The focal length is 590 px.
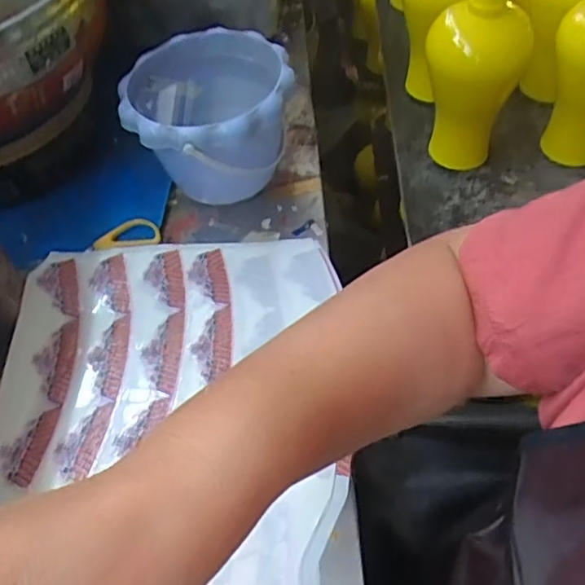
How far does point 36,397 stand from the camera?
18.87 inches

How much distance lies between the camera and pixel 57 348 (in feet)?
1.660

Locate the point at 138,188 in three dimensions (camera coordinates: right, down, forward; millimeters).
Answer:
(-153, -103, 587)

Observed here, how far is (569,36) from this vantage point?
0.590 meters

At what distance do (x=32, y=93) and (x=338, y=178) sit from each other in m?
0.759

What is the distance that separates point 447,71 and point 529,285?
0.341 metres

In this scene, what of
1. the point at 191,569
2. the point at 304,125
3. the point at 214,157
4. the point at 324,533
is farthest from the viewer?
the point at 304,125

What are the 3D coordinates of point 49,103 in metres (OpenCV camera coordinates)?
(-0.210, -0.163, 0.510)

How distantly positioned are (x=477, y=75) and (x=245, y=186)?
0.247 metres

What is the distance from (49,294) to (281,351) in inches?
13.83

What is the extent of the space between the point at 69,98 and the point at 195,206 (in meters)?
0.150

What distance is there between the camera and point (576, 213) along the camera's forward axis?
10.26 inches

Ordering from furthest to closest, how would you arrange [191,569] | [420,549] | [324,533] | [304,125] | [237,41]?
[304,125] > [237,41] > [420,549] > [324,533] > [191,569]

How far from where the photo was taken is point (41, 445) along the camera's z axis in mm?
452

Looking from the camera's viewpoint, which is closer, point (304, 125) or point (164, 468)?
point (164, 468)

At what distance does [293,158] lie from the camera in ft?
2.052

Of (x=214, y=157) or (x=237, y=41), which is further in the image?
(x=237, y=41)

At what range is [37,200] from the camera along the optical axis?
603mm

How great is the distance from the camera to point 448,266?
306 millimetres

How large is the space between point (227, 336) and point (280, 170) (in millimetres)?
221

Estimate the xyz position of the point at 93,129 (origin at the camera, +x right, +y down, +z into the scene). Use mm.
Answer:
(-203, -166, 601)

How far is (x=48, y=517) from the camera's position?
168 mm

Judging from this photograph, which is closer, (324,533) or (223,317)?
(324,533)
